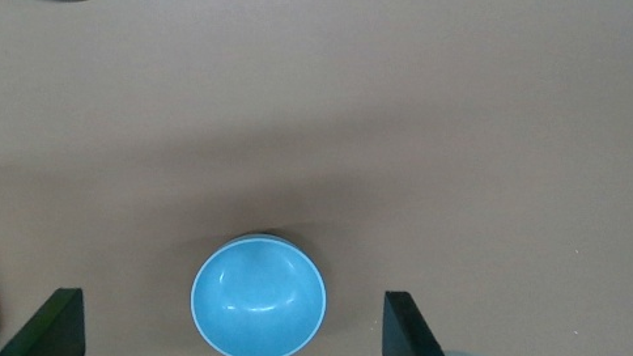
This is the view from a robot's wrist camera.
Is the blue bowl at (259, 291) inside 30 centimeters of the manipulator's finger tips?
no
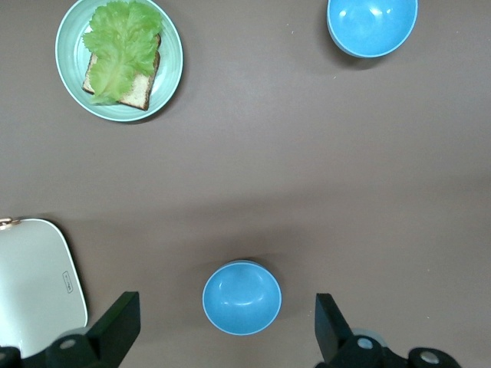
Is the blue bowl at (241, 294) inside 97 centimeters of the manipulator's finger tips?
yes
